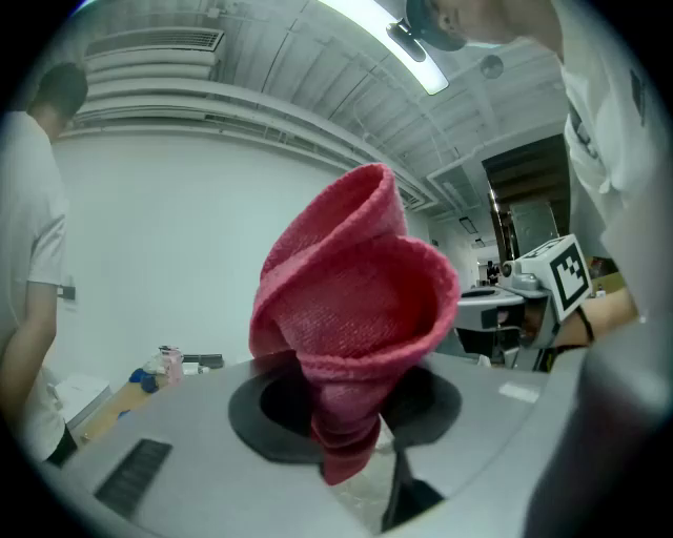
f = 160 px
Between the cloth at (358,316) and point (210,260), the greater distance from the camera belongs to point (210,260).
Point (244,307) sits 111.6 cm from the camera.
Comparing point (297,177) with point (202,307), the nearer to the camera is point (202,307).
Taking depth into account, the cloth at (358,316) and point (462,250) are 582.7 cm apart.
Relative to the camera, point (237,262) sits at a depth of 112.8 cm.
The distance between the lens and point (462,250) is 430.4 cm.
